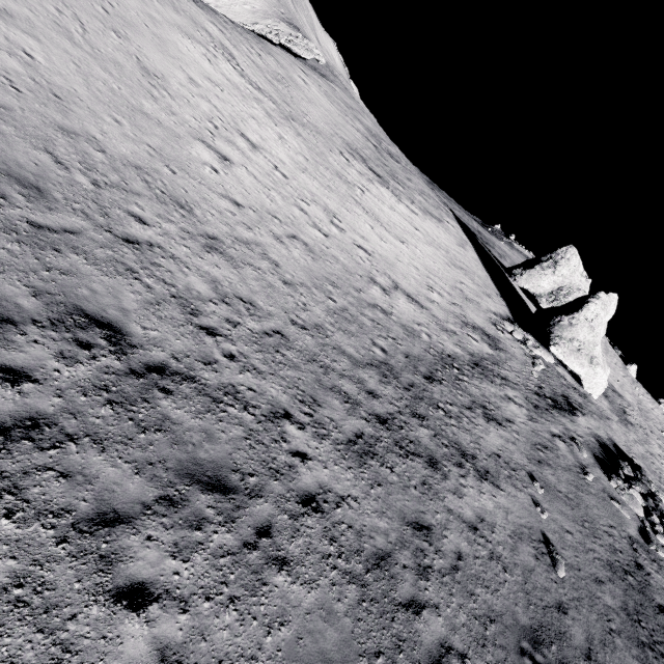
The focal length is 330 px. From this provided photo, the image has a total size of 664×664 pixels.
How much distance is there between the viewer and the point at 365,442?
10.0 m

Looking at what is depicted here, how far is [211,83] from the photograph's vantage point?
17.1 metres

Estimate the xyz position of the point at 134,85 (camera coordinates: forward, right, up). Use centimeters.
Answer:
(1307, -778, 970)

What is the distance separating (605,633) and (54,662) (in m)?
14.2

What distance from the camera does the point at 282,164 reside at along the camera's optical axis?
17984mm

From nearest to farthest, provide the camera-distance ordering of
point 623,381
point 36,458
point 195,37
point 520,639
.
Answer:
1. point 36,458
2. point 520,639
3. point 195,37
4. point 623,381

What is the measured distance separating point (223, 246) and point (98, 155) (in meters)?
4.36

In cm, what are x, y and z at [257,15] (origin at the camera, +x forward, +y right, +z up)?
(5219, -1166, 4982)

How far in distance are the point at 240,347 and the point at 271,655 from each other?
257 inches

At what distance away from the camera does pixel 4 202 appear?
289 inches

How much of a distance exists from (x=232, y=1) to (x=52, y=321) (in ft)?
232

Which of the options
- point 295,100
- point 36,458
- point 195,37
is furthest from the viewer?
point 295,100

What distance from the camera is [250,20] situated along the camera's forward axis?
1967 inches

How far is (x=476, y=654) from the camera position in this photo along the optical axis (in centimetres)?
760

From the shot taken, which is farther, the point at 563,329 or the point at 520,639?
the point at 563,329

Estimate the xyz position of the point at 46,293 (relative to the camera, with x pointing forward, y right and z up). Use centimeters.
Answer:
(682, -587, 80)

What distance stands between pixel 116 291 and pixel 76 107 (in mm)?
7276

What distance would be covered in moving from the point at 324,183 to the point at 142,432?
17.7 metres

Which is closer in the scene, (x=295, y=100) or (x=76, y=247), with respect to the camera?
(x=76, y=247)

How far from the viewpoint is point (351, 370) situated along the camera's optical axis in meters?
11.8

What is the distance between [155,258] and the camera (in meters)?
9.40

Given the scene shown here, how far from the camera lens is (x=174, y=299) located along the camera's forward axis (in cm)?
901

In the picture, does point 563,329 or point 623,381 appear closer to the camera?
point 563,329
